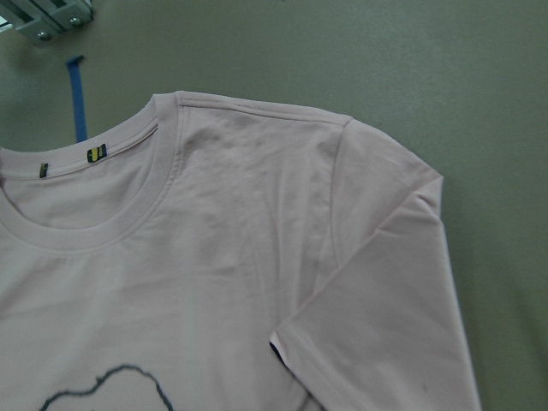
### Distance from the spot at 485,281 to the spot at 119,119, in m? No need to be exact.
0.29 m

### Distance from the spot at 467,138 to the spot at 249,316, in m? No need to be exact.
0.18 m

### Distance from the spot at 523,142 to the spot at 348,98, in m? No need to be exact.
0.11 m

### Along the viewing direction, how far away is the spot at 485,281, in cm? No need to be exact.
23 cm

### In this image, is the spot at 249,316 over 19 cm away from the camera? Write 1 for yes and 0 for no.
1

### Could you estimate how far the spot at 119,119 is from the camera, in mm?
321 mm

